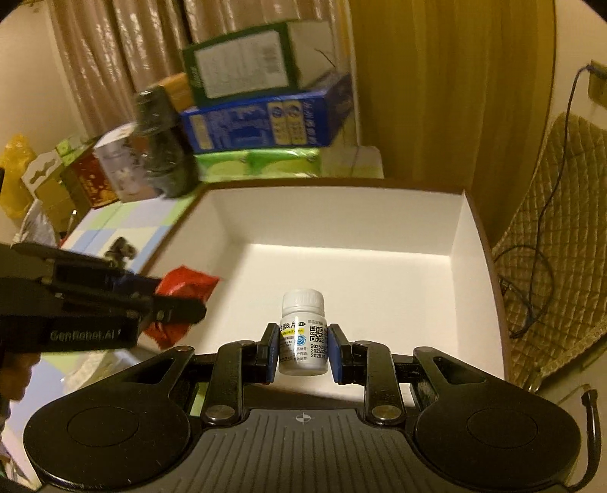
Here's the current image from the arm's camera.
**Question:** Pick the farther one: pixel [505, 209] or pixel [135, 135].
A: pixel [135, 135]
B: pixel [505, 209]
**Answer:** B

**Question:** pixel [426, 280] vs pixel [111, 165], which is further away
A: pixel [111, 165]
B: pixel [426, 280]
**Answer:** A

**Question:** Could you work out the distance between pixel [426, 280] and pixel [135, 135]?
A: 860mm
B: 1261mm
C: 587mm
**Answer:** C

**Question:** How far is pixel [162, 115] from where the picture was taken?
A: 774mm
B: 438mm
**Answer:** B

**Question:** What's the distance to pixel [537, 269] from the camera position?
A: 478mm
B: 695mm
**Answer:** A

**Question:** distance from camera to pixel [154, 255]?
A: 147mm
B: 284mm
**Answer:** B

